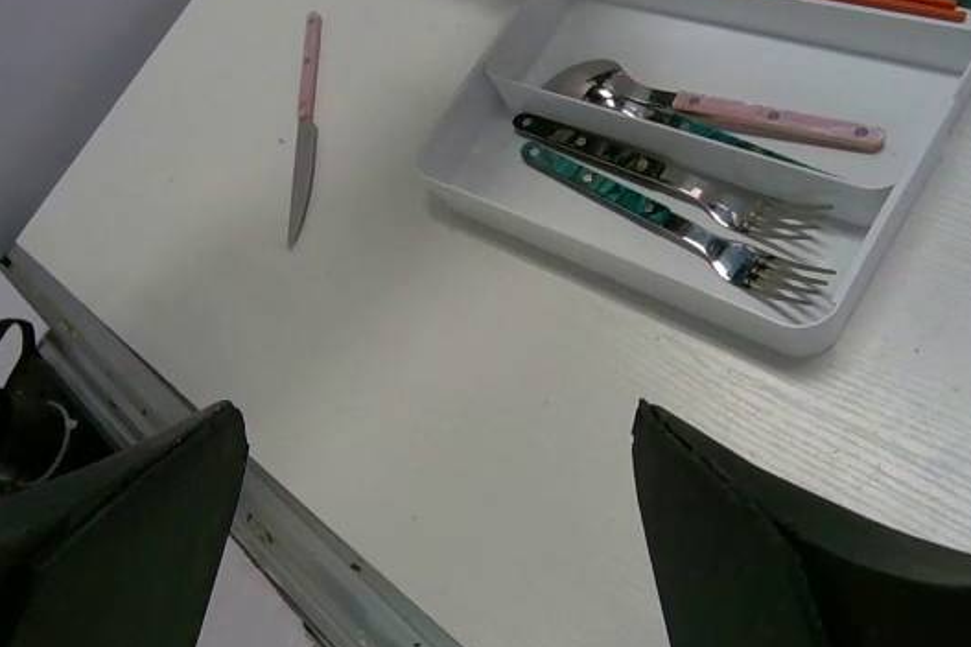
Query: How far the fingers are from the tray at (900,72), in meters? Just the number.
Result: 0.379
